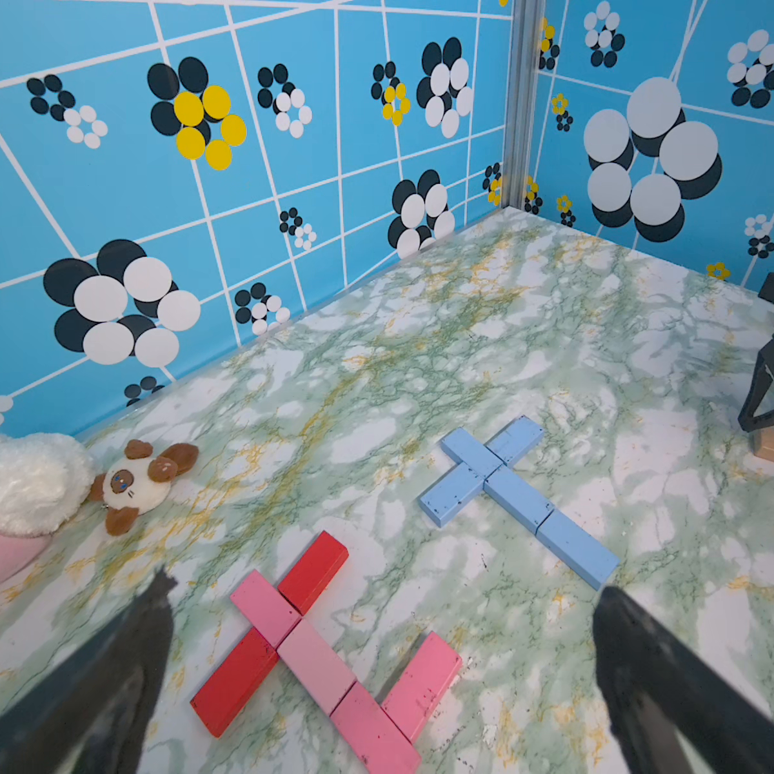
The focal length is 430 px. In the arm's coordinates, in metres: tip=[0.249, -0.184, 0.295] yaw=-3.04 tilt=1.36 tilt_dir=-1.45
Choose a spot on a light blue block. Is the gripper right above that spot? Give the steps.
Light blue block: pixel (562, 536)
Going straight down, the gripper lands: below the image
Offset right in the image ≈ 0.136 m
Offset up in the image ≈ 0.163 m
Image right, in the arm's axes = (cos(yaw), sin(yaw)) = (cos(-3.04), sin(-3.04)) = (-0.995, -0.101)
Image up, in the arm's axes = (-sin(yaw), cos(yaw)) = (0.101, -0.995)
Move = offset right · image right + offset up · image up = 0.136 · (-0.995, -0.101) + 0.163 · (0.101, -0.995) = (-0.119, -0.176) m
New position = tip + move = (0.249, -0.184) + (-0.119, -0.176) = (0.130, -0.360) m
Length of the move = √((-0.119)² + (-0.176)²) = 0.212 m
Lined up (within 0.02 m)? 0.212 ≥ 0.02, so no
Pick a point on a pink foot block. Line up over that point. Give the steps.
Pink foot block: pixel (420, 689)
Going straight down, the gripper lands: below the image
Offset right in the image ≈ 0.004 m
Offset up in the image ≈ 0.062 m
Image right, in the arm's axes = (cos(yaw), sin(yaw)) = (cos(-3.04), sin(-3.04)) = (-0.995, -0.101)
Image up, in the arm's axes = (-sin(yaw), cos(yaw)) = (0.101, -0.995)
Move = offset right · image right + offset up · image up = 0.004 · (-0.995, -0.101) + 0.062 · (0.101, -0.995) = (0.002, -0.062) m
New position = tip + move = (0.249, -0.184) + (0.002, -0.062) = (0.251, -0.246) m
Length of the move = √(0.002² + (-0.062)²) = 0.062 m
Lined up to begin with (within 0.02 m)? 0.062 ≥ 0.02, so no
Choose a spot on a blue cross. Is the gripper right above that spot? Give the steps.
Blue cross: pixel (484, 463)
Going straight down, the gripper lands: below the image
Offset right in the image ≈ 0.085 m
Offset up in the image ≈ 0.240 m
Image right, in the arm's axes = (cos(yaw), sin(yaw)) = (cos(-3.04), sin(-3.04)) = (-0.995, -0.101)
Image up, in the arm's axes = (-sin(yaw), cos(yaw)) = (0.101, -0.995)
Move = offset right · image right + offset up · image up = 0.085 · (-0.995, -0.101) + 0.240 · (0.101, -0.995) = (-0.060, -0.247) m
New position = tip + move = (0.249, -0.184) + (-0.060, -0.247) = (0.189, -0.431) m
Length of the move = √((-0.060)² + (-0.247)²) = 0.254 m
Lined up (within 0.02 m)? 0.254 ≥ 0.02, so no
